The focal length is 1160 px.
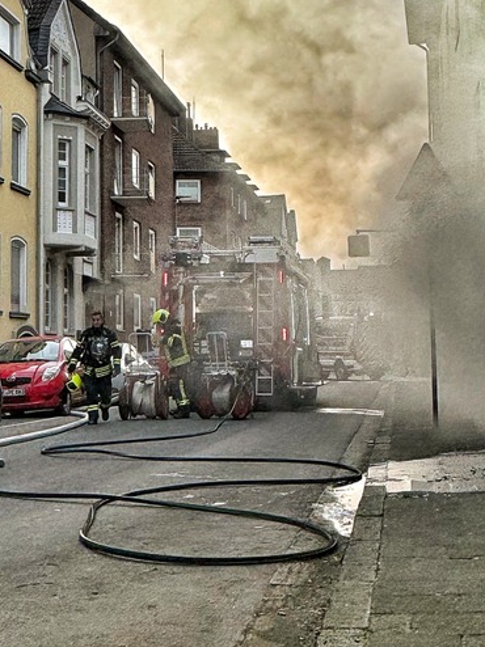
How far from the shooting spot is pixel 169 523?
7.76 m

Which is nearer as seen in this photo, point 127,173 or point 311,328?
point 311,328

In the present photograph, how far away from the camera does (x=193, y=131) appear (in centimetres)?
5771

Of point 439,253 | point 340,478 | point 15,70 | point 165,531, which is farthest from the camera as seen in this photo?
point 15,70

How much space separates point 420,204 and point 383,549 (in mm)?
7579

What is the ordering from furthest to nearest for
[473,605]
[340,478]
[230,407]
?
[230,407] > [340,478] > [473,605]

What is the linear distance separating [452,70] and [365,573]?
57.8 feet

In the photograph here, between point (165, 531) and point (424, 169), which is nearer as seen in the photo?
point (165, 531)

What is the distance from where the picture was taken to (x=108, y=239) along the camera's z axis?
35.5m

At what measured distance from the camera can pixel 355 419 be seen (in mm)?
16985

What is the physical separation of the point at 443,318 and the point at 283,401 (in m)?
6.47

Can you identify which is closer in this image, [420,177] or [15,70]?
[420,177]

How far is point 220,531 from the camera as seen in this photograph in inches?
293

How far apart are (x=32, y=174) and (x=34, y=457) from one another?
60.1 feet

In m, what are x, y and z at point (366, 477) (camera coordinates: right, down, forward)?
(1.00, 1.24, 9.53)

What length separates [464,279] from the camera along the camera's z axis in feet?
42.6

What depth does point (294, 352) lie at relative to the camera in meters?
20.3

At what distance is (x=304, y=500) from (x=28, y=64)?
880 inches

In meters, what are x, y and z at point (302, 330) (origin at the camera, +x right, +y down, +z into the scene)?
(1.10, 0.12, 21.62)

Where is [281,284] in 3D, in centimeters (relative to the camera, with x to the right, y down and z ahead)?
(66, -68, 1990)

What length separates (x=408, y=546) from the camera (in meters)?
6.14

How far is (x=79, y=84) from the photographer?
33112 millimetres

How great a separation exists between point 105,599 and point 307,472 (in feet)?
16.2
